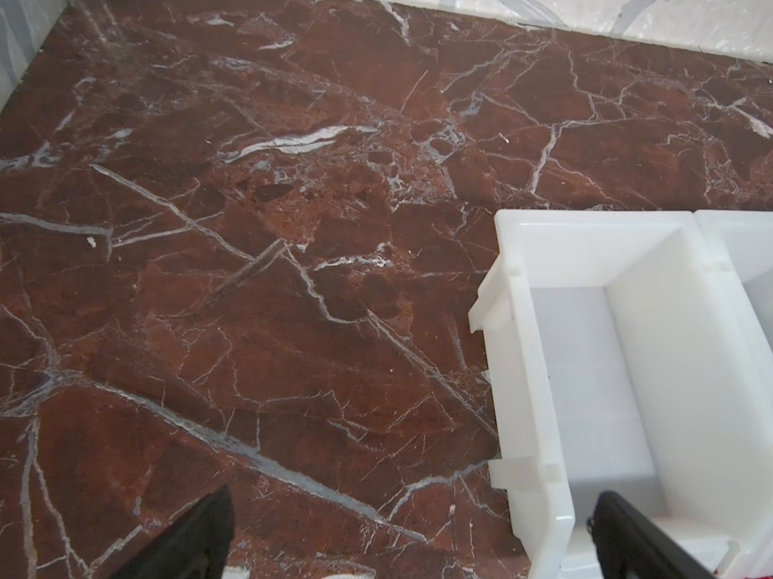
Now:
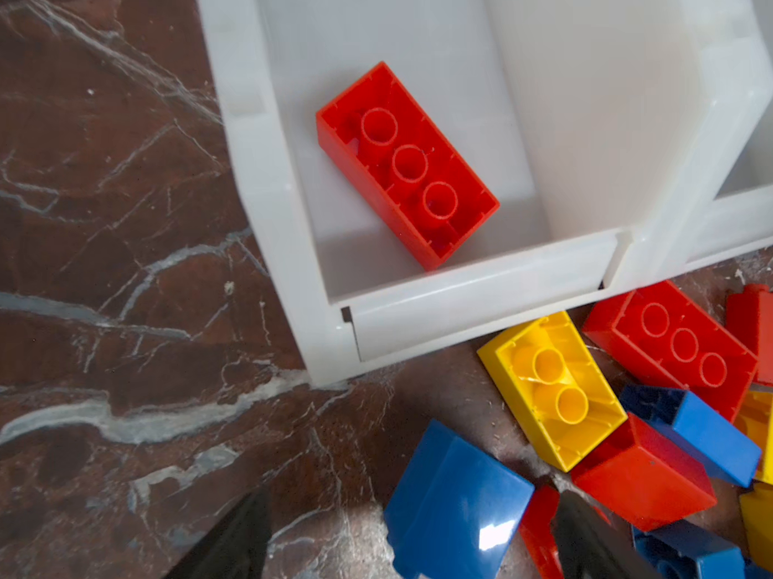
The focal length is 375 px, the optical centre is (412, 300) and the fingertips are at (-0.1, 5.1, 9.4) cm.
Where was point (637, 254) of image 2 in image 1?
[744, 560]
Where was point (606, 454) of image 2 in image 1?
out of view
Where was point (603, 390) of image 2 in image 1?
out of view
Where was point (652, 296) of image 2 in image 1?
out of view
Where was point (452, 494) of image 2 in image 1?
out of view
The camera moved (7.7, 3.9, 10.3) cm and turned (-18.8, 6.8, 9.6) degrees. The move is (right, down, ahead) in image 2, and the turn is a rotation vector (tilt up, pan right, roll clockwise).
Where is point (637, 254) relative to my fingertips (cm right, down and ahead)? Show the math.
In image 1: (744, 560)
Lens distortion: small, but non-square pixels can throw off triangulation
Estimated depth ≈ 12.5 cm
Right of the camera = (x − centre x) × depth ÷ focal length = (637 − 412) × 12.5 ÷ 375 = 7.5 cm
Down from the camera = (y − centre y) × depth ÷ focal length = (254 − 300) × 12.5 ÷ 375 = -1.5 cm
From the fingertips = (right, down, depth) − fingertips = (7.5, -1.5, 12.5) − (-0.1, 5.1, 9.4) = (7.6, -6.6, 3.1) cm
Between the fingers? no
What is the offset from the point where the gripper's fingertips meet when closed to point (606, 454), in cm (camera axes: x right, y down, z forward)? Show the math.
In image 1: out of view, so can't triangulate
Estimated depth ≈ 14.2 cm
Right of the camera ≈ 7.4 cm
Down from the camera ≈ 5.5 cm
From the fingertips = (right, down, depth) − fingertips = (7.4, 5.5, 14.2) − (-0.1, 5.1, 9.4) = (7.5, 0.4, 4.8) cm
Between the fingers? no
